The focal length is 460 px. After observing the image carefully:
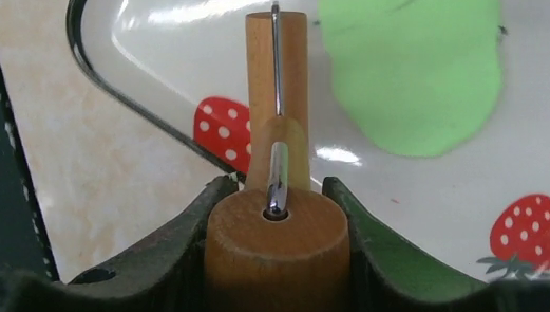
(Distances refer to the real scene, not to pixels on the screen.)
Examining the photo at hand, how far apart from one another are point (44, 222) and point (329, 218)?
299 millimetres

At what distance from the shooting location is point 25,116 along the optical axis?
1.052 feet

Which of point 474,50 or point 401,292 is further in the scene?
point 474,50

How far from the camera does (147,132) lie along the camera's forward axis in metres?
0.312

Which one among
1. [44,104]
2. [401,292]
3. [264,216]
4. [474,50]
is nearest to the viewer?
[401,292]

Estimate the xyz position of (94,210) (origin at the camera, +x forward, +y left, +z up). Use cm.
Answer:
(33.4, 12.9, -3.9)

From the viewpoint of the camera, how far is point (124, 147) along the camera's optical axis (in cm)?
31.7

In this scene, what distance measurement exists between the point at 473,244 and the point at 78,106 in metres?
0.282

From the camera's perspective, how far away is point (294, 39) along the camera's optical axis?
209 mm

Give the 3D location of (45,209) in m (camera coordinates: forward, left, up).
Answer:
(0.338, 0.165, -0.038)

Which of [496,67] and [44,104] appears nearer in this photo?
[496,67]

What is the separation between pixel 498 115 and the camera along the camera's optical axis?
0.276m

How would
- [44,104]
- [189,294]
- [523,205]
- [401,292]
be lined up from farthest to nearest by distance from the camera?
[44,104]
[523,205]
[189,294]
[401,292]

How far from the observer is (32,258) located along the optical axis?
34.9 centimetres

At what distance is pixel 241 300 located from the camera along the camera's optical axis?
96 millimetres

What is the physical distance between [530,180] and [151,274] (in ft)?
0.914

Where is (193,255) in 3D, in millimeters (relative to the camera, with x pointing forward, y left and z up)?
(90, 15, -19)

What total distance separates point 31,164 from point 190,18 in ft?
0.517

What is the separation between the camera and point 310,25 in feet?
0.908

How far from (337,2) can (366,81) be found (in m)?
0.052

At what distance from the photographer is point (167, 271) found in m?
0.077

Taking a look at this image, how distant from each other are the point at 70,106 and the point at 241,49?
0.126 m

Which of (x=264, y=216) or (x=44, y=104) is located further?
(x=44, y=104)
